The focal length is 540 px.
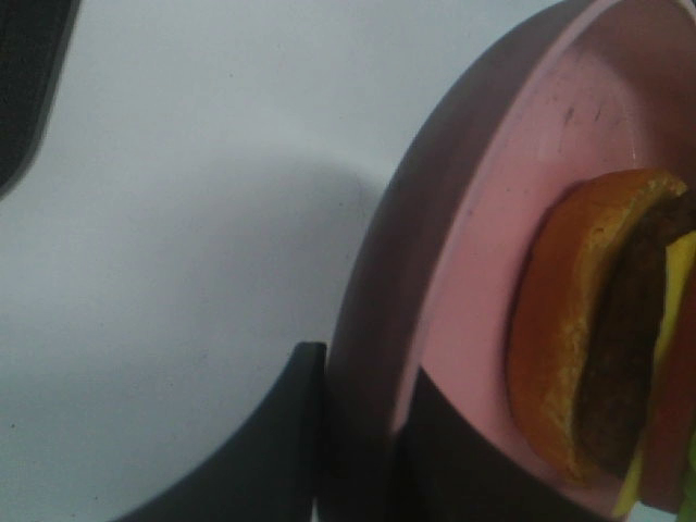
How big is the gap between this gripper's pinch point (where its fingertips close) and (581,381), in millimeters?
66

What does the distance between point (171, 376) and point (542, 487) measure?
0.730 feet

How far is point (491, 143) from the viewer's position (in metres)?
0.082

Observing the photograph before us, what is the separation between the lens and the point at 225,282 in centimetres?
27.1

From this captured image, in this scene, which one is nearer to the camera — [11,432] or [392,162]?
[11,432]

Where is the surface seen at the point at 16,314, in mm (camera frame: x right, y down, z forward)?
(-129, 30, 214)

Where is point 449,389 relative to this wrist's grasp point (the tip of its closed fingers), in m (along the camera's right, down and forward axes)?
(0.026, 0.008, 0.021)

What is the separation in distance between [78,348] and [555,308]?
190 mm

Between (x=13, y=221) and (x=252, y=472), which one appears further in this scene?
(x=13, y=221)

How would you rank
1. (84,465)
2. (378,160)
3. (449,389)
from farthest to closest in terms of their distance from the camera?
(378,160) → (84,465) → (449,389)

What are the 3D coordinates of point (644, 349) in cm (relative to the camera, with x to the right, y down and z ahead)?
(7.3, 2.7, 13.6)

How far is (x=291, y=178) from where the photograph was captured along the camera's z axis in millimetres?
288

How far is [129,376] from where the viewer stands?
0.807 ft

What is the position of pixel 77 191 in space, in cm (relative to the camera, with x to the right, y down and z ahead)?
(-11.0, -1.9, 22.3)

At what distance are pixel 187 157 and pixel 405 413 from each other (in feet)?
0.643

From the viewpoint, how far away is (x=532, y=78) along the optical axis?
0.087 metres

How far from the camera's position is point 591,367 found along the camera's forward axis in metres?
0.144

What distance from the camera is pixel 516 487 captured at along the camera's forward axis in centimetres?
6.6

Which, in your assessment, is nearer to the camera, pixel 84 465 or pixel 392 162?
pixel 84 465

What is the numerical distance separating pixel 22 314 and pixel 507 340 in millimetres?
183

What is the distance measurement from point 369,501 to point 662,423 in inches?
3.39

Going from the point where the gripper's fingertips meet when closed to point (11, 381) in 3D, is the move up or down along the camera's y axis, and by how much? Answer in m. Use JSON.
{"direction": "down", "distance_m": 0.025}

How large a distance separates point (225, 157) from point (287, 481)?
0.213m

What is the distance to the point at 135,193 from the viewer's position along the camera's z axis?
237 mm

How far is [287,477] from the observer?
0.224 ft

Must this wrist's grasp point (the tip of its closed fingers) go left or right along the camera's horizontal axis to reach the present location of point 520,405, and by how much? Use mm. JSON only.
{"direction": "right", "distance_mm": 48}

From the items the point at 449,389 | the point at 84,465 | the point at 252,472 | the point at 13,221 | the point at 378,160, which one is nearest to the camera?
the point at 252,472
